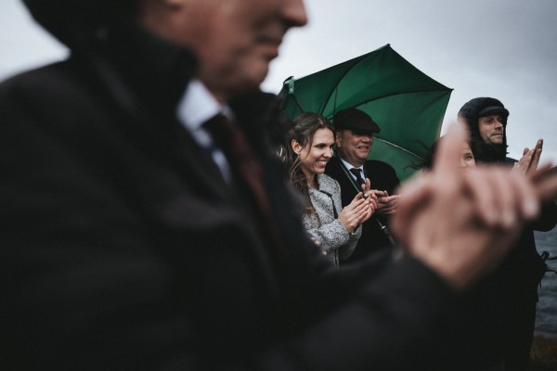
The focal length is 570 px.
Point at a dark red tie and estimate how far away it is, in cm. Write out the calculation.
Pixel: (247, 177)
Opposite edges: (219, 114), (284, 259)
Span in the image = √((284 - 219)² + (259 - 114)²) = 159 px
Actual span ≈ 37.0 cm
Distance from the camera = focal length · actual span / span in the image = 570 · 37.0 / 159 = 132.6 cm
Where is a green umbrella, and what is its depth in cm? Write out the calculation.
Pixel: (379, 98)
Opposite edges: (288, 78), (440, 124)
Span in the image = √((440 - 288)² + (124 - 78)²) = 159 px
Actual span ≈ 95.5 cm
Distance from the camera = focal length · actual span / span in the image = 570 · 95.5 / 159 = 342.4 cm
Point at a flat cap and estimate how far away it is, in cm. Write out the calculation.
Pixel: (355, 121)
Opposite edges: (333, 116), (380, 128)
Span in the image = √((380 - 333)² + (128 - 116)²) = 49 px
Actual span ≈ 26.7 cm
Distance from the camera = focal length · actual span / span in the image = 570 · 26.7 / 49 = 310.6 cm
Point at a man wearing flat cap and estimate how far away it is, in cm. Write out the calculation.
Pixel: (358, 172)
Opposite edges: (349, 109), (379, 250)
Span in the image = √((379 - 349)² + (250 - 109)²) = 144 px
Actual span ≈ 77.8 cm
Distance from the camera = focal length · actual span / span in the image = 570 · 77.8 / 144 = 308.0 cm
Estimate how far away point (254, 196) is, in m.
1.318
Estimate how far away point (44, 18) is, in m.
1.270
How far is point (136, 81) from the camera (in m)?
1.237
